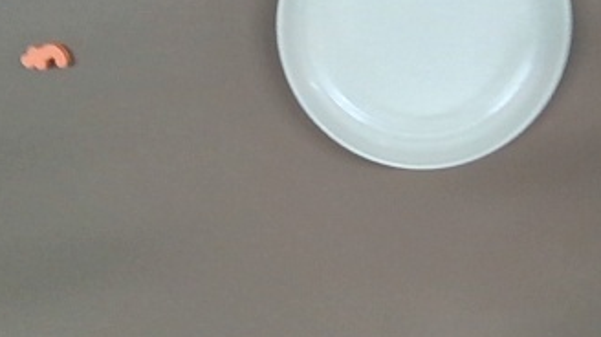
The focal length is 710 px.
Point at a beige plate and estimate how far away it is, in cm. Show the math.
Location: (424, 22)
Edge pixels: (275, 24), (572, 24)
Size in the image = 572 - 275 = 297 px
Actual size ≈ 20.1 cm
Depth = focal length * actual size / size in the image = 710 * 20.1 / 297 = 48.1 cm
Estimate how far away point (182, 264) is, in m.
0.556
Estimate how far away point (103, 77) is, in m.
0.509
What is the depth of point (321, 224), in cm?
54.8
